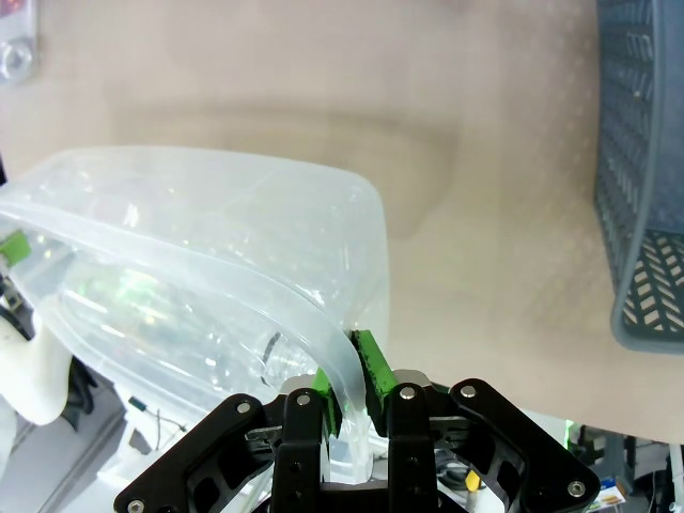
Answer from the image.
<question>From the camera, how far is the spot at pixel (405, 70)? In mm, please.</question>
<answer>Around 242 mm.</answer>
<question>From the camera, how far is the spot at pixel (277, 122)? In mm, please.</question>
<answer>Around 298 mm.</answer>
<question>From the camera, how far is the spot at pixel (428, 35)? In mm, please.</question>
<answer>Around 223 mm.</answer>
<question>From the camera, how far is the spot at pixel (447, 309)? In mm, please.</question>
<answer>Around 343 mm.</answer>
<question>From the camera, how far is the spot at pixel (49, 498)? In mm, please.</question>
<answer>Around 2302 mm.</answer>
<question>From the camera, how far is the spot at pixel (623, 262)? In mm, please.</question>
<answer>Around 154 mm.</answer>
